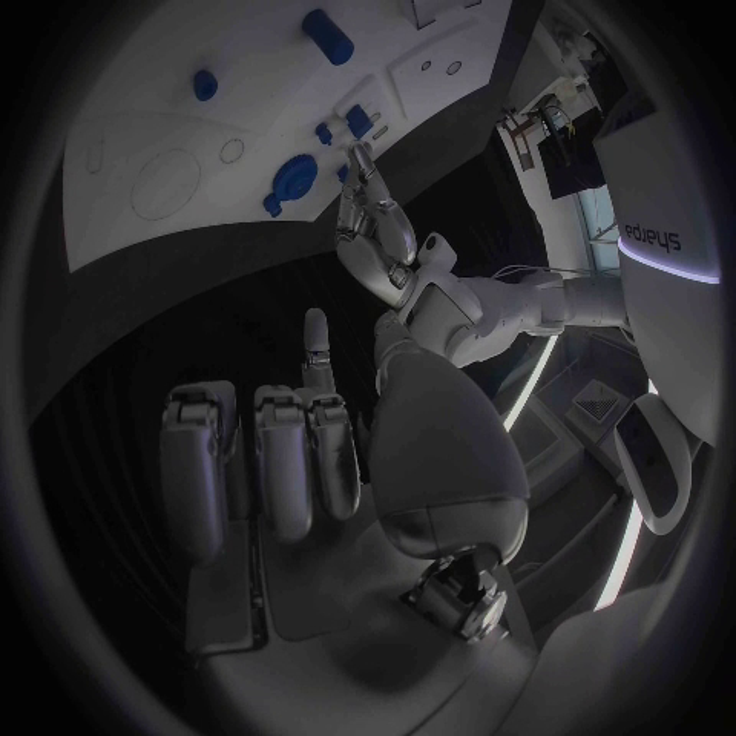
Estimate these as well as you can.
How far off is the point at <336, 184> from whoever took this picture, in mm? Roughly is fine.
295mm.
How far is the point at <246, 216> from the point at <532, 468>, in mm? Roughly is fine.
2576mm.
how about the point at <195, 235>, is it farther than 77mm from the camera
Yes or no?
Yes.
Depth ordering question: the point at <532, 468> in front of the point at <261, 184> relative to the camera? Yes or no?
No.
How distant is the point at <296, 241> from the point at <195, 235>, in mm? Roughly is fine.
262mm.
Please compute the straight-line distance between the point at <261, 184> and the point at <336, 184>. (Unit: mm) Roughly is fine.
154mm.
